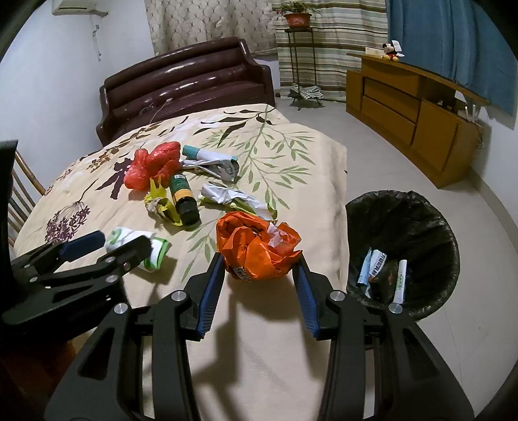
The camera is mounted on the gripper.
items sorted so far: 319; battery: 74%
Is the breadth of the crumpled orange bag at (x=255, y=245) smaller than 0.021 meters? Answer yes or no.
no

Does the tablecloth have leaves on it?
Yes, it does.

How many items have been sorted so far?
So far, 319 items have been sorted.

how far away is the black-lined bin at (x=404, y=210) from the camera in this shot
roughly 0.309 meters

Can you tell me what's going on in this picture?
A black gripper is holding a crumpled orange wrapper over a table with a leaf-patterned cloth and other bits of litter, in a room with a sofa, a wooden cabinet and a black-lined bin.

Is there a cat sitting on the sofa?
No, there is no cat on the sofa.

